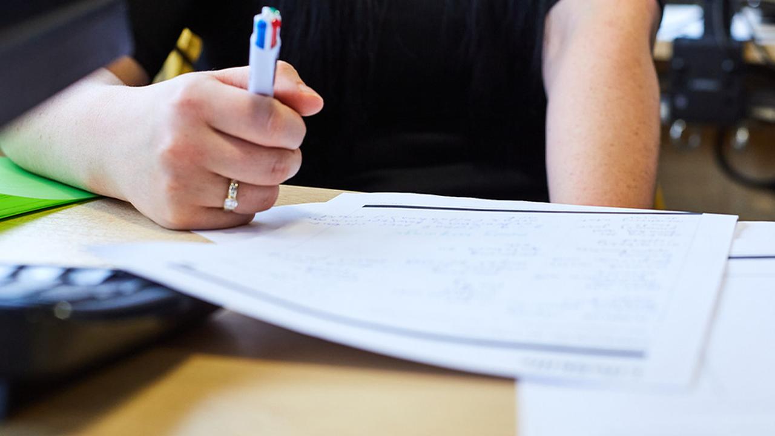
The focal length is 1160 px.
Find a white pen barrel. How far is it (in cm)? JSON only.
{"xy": [262, 71], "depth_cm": 53.1}
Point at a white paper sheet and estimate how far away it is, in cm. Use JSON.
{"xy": [478, 282], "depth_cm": 47.5}
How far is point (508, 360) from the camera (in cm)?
42.4
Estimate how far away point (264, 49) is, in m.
0.516
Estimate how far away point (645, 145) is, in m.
0.715
